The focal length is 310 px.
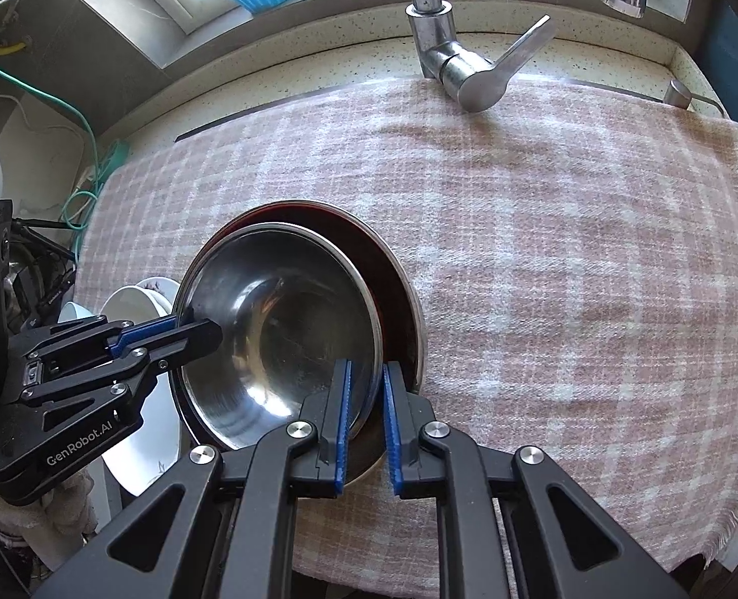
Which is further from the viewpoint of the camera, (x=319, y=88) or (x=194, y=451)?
(x=319, y=88)

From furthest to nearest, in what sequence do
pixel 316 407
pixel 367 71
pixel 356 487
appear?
pixel 367 71, pixel 356 487, pixel 316 407

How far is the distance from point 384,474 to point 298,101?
0.335m

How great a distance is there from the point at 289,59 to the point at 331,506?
1.685ft

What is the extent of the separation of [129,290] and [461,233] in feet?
0.855

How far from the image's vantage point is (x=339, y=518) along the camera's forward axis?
0.177m

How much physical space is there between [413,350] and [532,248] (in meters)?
0.115

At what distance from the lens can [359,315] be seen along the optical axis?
14.3 cm

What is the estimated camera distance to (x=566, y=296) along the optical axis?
163 mm

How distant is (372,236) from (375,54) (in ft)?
1.043

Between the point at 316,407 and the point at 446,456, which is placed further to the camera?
the point at 316,407

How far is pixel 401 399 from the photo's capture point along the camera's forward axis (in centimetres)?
9.4

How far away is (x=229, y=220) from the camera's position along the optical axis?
0.248 metres

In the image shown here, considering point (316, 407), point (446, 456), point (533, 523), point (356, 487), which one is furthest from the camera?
point (356, 487)

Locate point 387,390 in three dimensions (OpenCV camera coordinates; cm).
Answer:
(0.6, 3.0, 10.0)

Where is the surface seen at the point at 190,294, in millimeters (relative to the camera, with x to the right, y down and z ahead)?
(-93, -2, 145)

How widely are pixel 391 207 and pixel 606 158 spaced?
0.175 m

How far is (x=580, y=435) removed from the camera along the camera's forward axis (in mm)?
145

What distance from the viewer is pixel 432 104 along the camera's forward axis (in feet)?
0.712

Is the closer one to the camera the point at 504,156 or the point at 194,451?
the point at 194,451

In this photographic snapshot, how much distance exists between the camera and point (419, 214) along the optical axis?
0.656 feet

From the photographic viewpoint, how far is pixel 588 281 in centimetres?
16.0

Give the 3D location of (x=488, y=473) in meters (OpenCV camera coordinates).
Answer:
(0.030, 0.044, 0.066)
